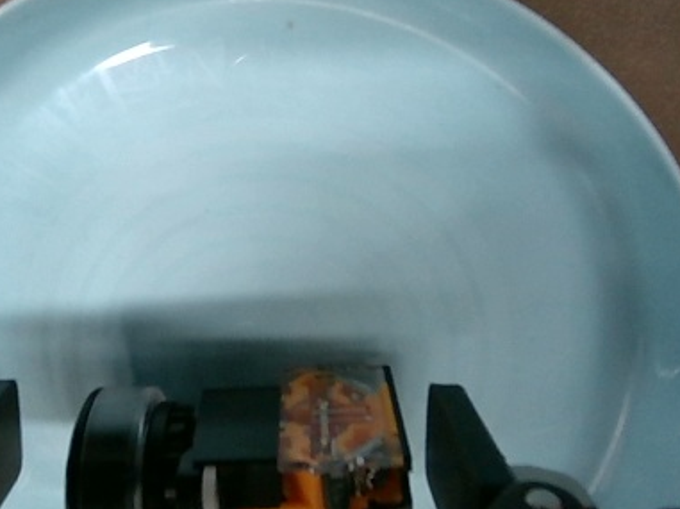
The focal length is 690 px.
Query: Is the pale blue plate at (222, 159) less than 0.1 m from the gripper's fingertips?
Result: yep
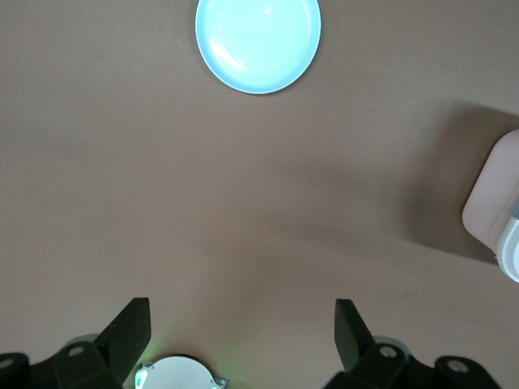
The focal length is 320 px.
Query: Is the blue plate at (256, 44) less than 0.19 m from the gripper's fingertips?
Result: nope
